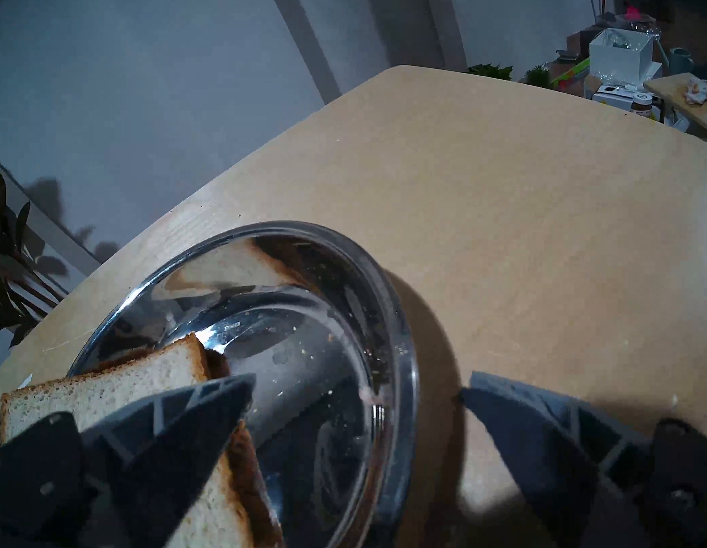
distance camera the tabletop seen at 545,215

It's about 15.5 centimeters away.

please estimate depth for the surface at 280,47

Looks like 122.9 centimeters.

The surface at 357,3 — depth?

Somewhere near 140.4 centimeters.

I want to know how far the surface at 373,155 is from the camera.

Close to 25.2 centimeters.

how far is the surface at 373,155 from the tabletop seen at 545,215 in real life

roughly 14.0 centimeters

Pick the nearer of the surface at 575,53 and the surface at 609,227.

The surface at 609,227 is nearer.

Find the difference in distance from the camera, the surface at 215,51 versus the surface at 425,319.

Just about 99.9 centimeters.

